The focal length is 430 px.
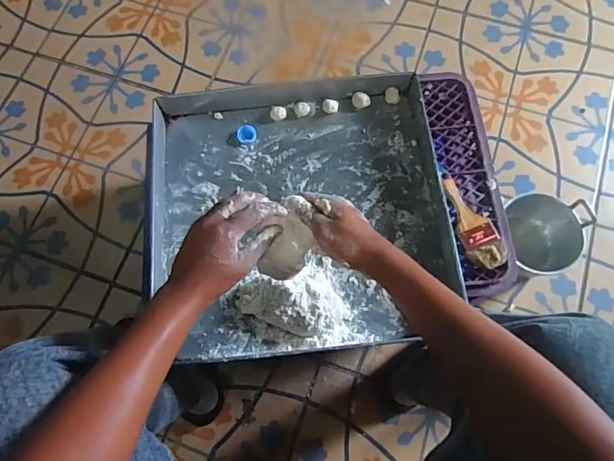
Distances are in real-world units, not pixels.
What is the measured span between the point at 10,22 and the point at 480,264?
1.360 m

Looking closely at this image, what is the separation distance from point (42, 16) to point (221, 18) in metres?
0.495

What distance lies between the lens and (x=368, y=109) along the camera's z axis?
2.555 feet

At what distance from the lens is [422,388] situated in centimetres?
78.7

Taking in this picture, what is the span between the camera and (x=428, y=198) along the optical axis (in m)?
0.721

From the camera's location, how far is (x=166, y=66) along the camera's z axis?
3.714 feet

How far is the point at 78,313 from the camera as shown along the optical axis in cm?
94.9

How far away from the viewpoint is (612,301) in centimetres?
95.0

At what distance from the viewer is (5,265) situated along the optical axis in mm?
954

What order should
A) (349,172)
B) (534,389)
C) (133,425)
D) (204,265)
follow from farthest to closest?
(349,172)
(204,265)
(133,425)
(534,389)

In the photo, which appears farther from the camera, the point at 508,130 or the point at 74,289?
the point at 508,130

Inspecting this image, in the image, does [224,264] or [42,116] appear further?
[42,116]

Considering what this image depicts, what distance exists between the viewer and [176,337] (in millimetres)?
433

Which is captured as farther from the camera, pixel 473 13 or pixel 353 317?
pixel 473 13

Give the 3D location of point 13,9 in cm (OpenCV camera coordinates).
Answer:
(-81.9, -61.6, 118.7)

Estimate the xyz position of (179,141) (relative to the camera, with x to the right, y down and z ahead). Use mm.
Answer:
(-226, -157, 760)

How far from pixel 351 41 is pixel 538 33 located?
51.5 centimetres

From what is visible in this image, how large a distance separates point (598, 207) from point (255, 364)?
87.1 centimetres

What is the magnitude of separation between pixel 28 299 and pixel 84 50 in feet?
2.186

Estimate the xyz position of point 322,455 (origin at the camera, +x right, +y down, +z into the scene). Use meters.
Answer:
(0.031, 0.452, 0.863)

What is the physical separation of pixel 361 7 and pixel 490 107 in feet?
1.457

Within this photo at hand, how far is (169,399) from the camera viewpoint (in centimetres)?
61.2

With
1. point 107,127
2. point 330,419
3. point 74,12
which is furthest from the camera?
point 74,12
